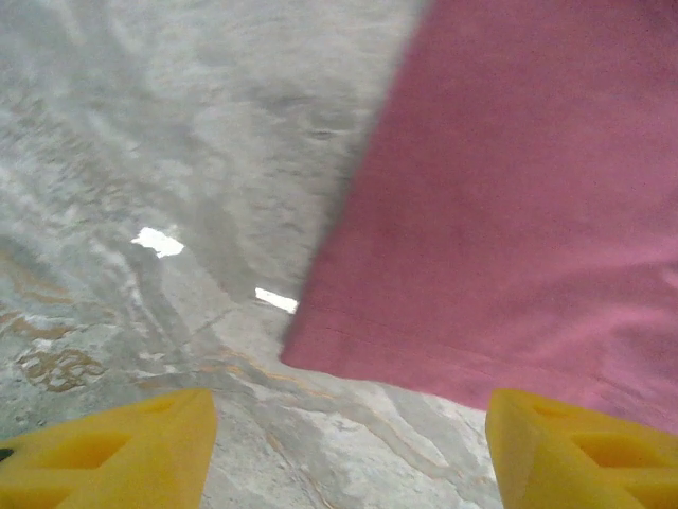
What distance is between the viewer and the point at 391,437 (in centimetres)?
15.3

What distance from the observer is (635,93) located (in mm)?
123

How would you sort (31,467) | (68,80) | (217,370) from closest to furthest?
(31,467) → (68,80) → (217,370)

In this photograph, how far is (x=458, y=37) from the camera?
0.11m

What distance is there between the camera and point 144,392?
0.453 ft

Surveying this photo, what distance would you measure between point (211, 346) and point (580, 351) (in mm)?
129

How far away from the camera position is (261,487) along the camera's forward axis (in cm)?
15.4

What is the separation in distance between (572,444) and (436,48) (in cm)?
10.1

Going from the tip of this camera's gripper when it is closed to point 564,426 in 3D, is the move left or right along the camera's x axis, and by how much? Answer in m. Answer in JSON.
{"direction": "right", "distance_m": 0.037}

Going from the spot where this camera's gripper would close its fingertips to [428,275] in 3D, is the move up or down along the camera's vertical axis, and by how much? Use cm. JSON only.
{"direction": "up", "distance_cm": 2.9}

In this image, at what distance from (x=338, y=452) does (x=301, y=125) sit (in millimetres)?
115

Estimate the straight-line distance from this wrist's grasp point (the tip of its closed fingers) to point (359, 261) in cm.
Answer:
5.0

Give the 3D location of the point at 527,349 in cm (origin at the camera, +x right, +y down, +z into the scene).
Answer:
(6.5, 3.3, 14.6)

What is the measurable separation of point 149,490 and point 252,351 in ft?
0.23

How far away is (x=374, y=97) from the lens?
0.382 ft

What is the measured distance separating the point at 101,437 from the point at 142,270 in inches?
2.47

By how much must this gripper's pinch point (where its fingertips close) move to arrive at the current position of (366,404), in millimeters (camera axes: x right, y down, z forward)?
(6, 18, 55)

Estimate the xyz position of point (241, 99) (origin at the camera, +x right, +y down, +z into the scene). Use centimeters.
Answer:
(-2.8, -4.3, 11.4)

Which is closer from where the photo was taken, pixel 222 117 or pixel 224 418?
pixel 222 117

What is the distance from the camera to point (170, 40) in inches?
4.24

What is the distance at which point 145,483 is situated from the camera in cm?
6.5

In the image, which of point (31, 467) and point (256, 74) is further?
point (256, 74)

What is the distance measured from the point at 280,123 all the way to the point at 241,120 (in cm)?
1.1

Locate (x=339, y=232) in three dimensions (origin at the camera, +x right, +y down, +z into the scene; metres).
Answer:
(-0.001, -0.007, 0.128)

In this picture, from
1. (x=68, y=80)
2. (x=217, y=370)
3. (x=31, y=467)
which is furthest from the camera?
(x=217, y=370)

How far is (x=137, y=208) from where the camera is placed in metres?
0.12
